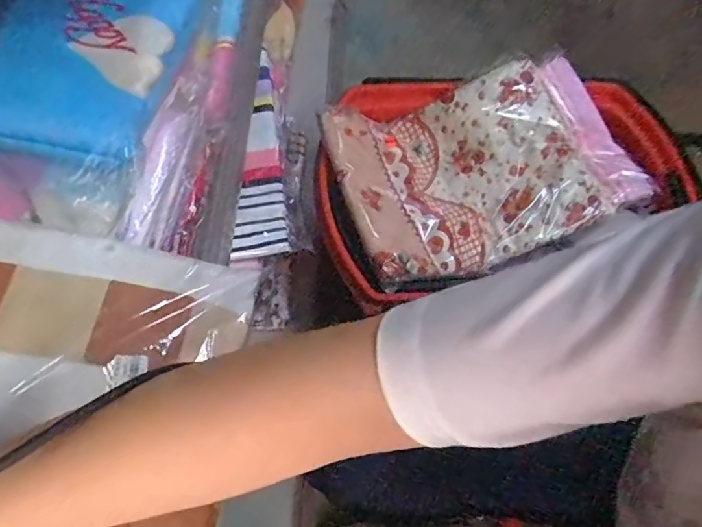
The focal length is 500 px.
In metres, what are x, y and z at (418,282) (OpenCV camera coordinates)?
(0.080, 0.023, 0.594)

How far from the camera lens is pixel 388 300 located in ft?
1.956

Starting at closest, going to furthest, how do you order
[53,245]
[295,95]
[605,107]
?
1. [53,245]
2. [605,107]
3. [295,95]

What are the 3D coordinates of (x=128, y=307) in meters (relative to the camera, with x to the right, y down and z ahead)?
(-0.142, 0.028, 0.319)

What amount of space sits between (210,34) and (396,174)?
293 mm

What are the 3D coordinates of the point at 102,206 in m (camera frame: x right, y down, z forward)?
(-0.175, -0.040, 0.351)

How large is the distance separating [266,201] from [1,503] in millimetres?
483

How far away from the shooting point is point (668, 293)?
18.8cm

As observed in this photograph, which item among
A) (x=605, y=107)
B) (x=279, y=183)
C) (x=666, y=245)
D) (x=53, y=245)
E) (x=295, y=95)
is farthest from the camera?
(x=295, y=95)

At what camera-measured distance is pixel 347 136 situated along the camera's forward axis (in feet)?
2.191

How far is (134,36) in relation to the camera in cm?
39.7

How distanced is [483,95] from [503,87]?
29 millimetres

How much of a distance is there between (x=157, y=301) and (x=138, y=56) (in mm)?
197

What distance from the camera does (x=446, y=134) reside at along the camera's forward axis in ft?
2.373

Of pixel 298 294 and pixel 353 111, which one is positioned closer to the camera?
pixel 353 111

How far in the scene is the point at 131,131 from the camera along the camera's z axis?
0.357 metres

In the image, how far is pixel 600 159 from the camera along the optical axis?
0.729 metres

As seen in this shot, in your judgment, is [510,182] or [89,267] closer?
[89,267]

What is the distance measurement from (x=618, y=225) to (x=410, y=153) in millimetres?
302

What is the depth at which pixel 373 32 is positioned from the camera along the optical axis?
104.6 centimetres

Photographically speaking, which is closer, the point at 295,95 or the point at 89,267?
the point at 89,267

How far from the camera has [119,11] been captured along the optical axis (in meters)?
0.426

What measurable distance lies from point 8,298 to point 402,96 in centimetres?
56.9
